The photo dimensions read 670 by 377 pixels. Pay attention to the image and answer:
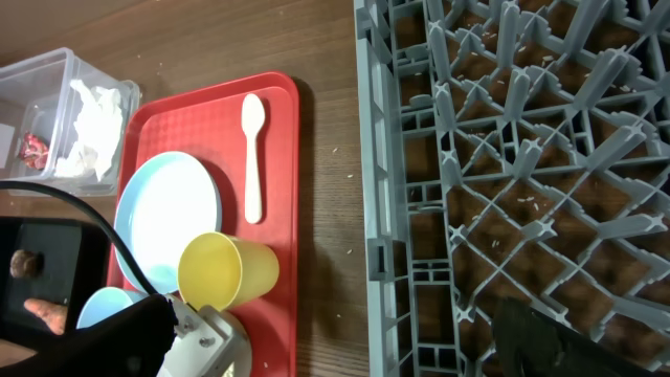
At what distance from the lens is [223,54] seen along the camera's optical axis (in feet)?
1.56

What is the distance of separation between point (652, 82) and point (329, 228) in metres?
0.30

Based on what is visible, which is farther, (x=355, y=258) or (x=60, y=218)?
(x=60, y=218)

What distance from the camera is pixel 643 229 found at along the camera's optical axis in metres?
0.21

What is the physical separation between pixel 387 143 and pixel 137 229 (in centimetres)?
38.2

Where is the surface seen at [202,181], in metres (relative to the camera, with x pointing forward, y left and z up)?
(0.439, 0.167, 0.008)

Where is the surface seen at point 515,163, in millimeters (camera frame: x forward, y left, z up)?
(270, -147, 19)

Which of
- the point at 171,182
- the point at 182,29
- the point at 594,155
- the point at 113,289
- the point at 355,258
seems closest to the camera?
the point at 594,155

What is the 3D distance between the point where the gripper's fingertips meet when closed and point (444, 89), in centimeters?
19.9

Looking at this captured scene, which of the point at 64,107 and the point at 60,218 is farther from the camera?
the point at 60,218

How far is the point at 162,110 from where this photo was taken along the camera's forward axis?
49.9 cm

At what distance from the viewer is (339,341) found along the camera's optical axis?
33.6 centimetres

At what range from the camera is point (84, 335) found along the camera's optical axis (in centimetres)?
6.7

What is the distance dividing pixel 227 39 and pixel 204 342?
1.315ft

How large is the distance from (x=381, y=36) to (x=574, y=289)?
0.28 metres

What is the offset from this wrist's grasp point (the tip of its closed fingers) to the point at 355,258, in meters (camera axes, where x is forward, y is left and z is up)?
(0.251, -0.024, -0.037)

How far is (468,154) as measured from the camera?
0.31 m

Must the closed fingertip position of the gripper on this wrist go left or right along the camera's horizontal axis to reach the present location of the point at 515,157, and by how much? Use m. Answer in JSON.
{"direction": "right", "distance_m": 0.143}

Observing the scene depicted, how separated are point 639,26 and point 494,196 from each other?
0.17 m

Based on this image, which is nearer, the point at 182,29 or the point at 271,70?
the point at 271,70

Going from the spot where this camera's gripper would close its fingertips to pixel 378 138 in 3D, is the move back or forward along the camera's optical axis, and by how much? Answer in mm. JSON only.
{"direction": "forward", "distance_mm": 177}

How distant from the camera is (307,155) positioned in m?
0.39

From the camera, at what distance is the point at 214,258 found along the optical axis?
0.34 meters

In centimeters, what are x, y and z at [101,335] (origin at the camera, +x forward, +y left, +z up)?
(6.7, 4.6, -3.0)

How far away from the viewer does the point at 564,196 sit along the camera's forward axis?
0.827 feet

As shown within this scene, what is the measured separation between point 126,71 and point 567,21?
2.014 ft

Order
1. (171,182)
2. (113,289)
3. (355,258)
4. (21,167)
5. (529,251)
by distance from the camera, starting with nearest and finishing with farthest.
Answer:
1. (529,251)
2. (355,258)
3. (113,289)
4. (171,182)
5. (21,167)
